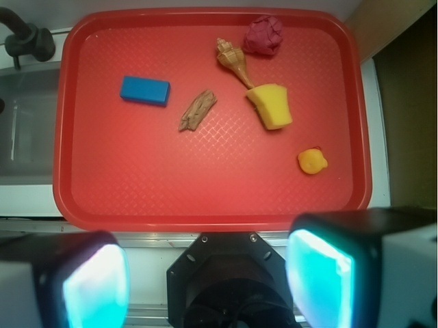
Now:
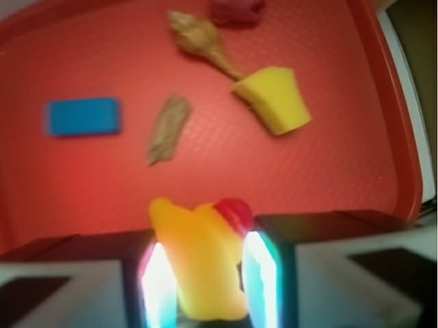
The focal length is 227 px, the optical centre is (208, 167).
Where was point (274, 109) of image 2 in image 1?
[268, 110]
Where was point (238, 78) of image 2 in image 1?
[250, 88]
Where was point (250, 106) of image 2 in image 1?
[255, 108]
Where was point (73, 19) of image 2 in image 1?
[153, 28]
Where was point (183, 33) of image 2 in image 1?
[223, 52]
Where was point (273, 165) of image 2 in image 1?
[262, 150]
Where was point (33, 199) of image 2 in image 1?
[95, 135]
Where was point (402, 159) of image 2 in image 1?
[359, 168]
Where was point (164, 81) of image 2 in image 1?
[203, 80]
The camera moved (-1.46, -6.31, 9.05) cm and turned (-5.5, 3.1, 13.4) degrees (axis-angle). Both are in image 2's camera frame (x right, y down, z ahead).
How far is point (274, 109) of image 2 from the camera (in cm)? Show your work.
Match in image 1: (268, 110)
Lens distortion: small
Without the rotation = (268, 110) rotated by (5.5, -3.1, -13.4) degrees = (239, 76)
Disparity in x = 239 − 274 = -35 px
Pixels from centre = 239 − 208 = 31 px
Depth = (focal length × move right − pixels from centre × move ahead) / disparity = (227 × (-1.46) − 31 × 9.05) / (-35) = (-331.42 − 280.55) / (-35) = -611.97 / (-35) = 17.5 cm
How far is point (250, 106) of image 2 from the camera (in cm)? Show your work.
Match in image 1: (255, 108)
Lens distortion: small
Without the rotation = (255, 108) rotated by (5.5, -3.1, -13.4) degrees = (226, 77)
Disparity in y = 77 − 106 = -29 px
Pixels from centre = 77 − 167 = -90 px
Depth = (focal length × move down − pixels from centre × move ahead) / disparity = (227 × (-6.31) − (-90) × 9.05) / (-29) = (-1432.37 − (-814.5)) / (-29) = -617.87 / (-29) = 21.3 cm
